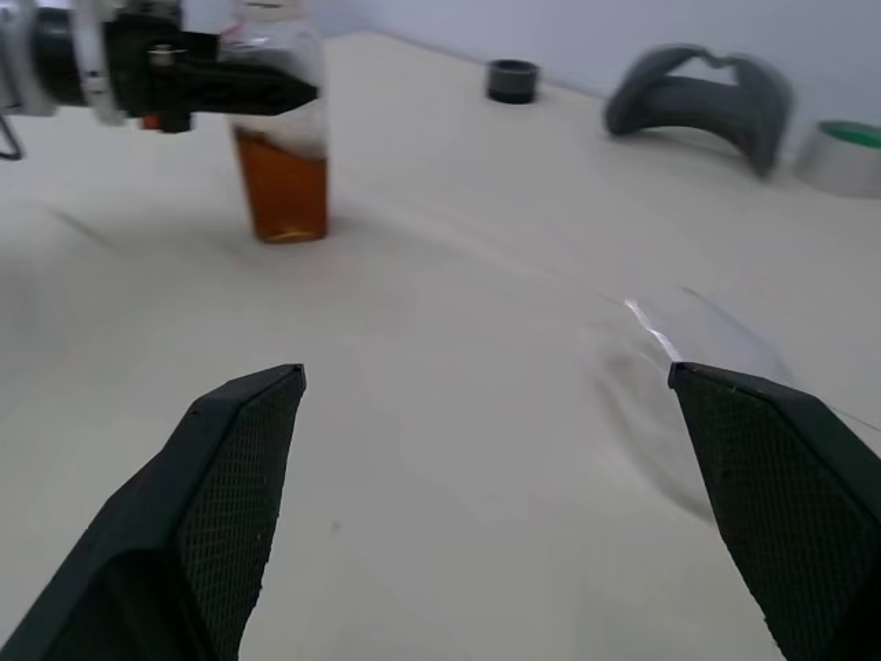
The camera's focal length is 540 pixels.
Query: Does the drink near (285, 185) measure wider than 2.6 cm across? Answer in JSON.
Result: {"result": true}
